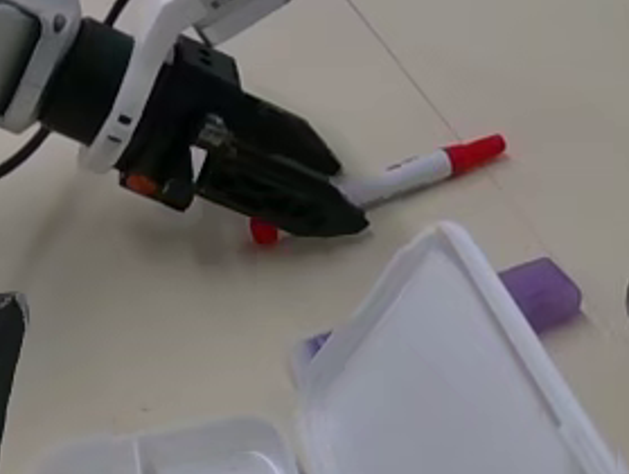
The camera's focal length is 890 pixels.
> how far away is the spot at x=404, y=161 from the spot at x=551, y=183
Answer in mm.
About 68 millimeters, straight-line.
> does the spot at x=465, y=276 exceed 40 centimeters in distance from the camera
nope
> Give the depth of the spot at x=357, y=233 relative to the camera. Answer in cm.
The camera is 39 centimeters from the spot at x=357, y=233.
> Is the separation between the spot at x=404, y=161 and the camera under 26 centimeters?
nope
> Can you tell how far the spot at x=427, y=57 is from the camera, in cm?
That's 51 centimeters.
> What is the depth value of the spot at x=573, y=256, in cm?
Estimated at 38 centimeters.
